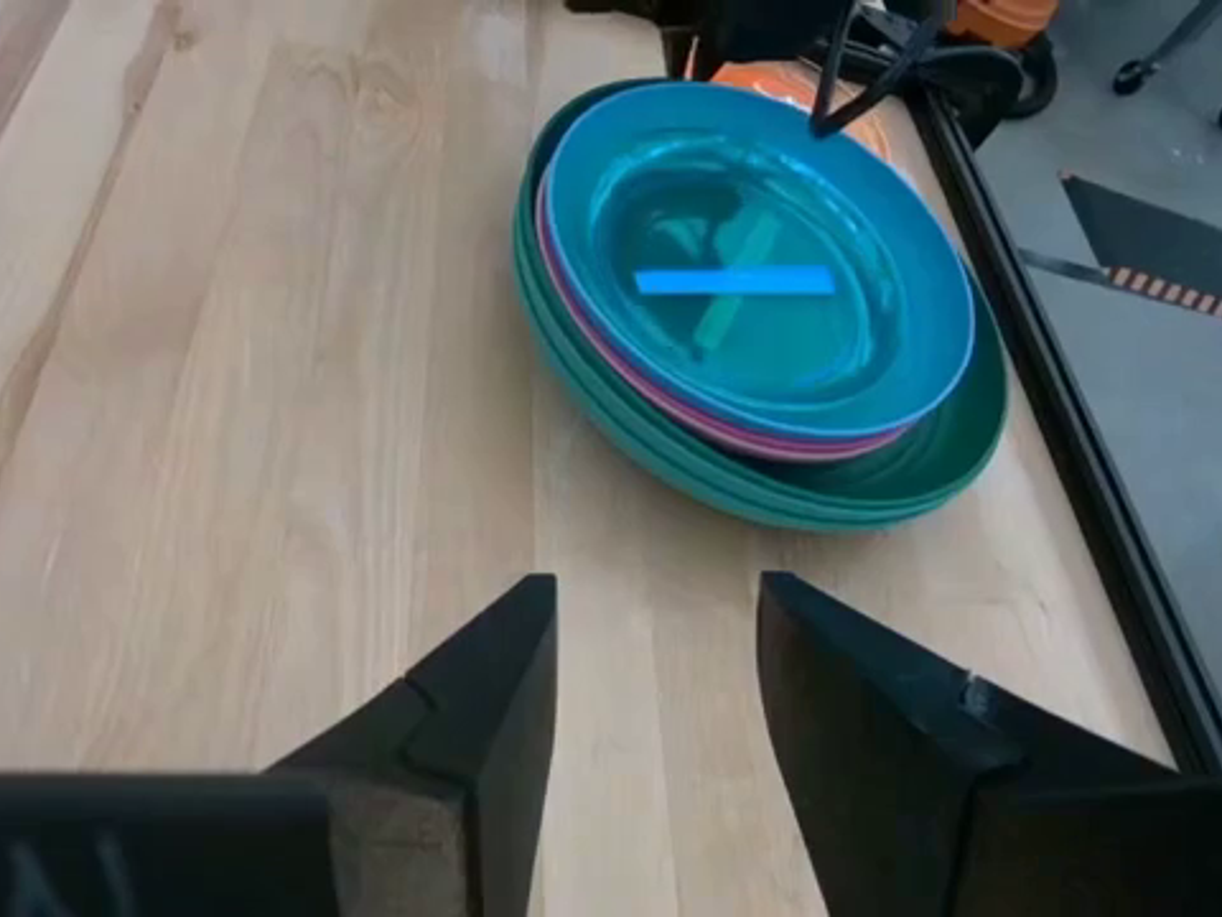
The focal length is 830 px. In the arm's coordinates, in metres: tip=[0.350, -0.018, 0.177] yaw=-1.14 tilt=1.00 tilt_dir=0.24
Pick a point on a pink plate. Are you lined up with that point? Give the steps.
Pink plate: pixel (754, 444)
Where the gripper would land if lowered vertically: (430, 856)
Error right in the picture ≈ 0.099 m
Error up in the picture ≈ 0.138 m
Picture right, in the arm's axes = (cos(yaw), sin(yaw)) = (cos(-1.14), sin(-1.14)) = (0.418, -0.909)
Picture up, in the arm's axes = (-sin(yaw), cos(yaw)) = (0.909, 0.418)
Move = error right × picture right + error up × picture up = 0.099 × (0.418, -0.909) + 0.138 × (0.909, 0.418) = (0.167, -0.032) m
New position = tip + move = (0.350, -0.018) + (0.167, -0.032) = (0.517, -0.050) m
Length of the move = √(0.167² + (-0.032)²) = 0.170 m
Lined up (within 0.02 m)? 0.170 ≥ 0.02, so no
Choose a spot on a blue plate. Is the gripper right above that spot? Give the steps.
Blue plate: pixel (754, 250)
Where the gripper would land if lowered vertically: (430, 856)
Error right in the picture ≈ 0.113 m
Error up in the picture ≈ 0.251 m
Picture right, in the arm's axes = (cos(yaw), sin(yaw)) = (cos(-1.14), sin(-1.14)) = (0.418, -0.909)
Picture up, in the arm's axes = (-sin(yaw), cos(yaw)) = (0.909, 0.418)
Move = error right × picture right + error up × picture up = 0.113 × (0.418, -0.909) + 0.251 × (0.909, 0.418) = (0.275, 0.002) m
New position = tip + move = (0.350, -0.018) + (0.275, 0.002) = (0.625, -0.016) m
Length of the move = √(0.275² + 0.002²) = 0.275 m
Lined up (within 0.02 m)? 0.275 ≥ 0.02, so no
